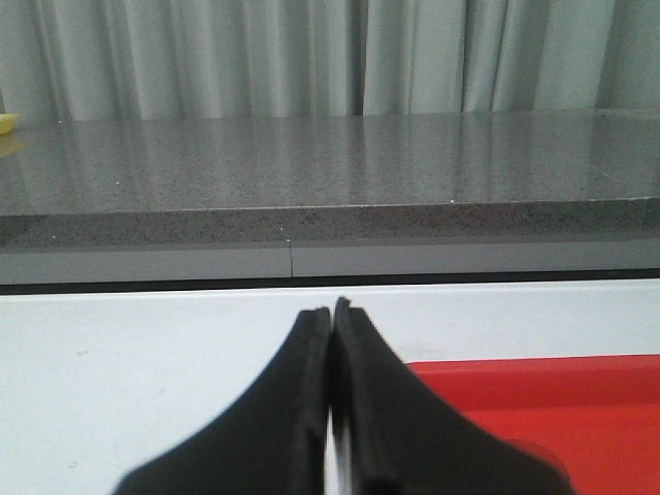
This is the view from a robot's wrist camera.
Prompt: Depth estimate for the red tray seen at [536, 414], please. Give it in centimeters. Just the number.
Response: 37.8

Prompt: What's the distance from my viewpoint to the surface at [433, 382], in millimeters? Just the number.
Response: 381

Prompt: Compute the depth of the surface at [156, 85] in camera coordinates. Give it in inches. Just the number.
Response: 43.3

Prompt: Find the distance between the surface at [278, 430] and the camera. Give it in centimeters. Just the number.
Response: 7.0

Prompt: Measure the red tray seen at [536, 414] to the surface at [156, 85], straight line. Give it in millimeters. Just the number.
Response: 999

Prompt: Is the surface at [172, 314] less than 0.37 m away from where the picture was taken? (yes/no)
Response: No

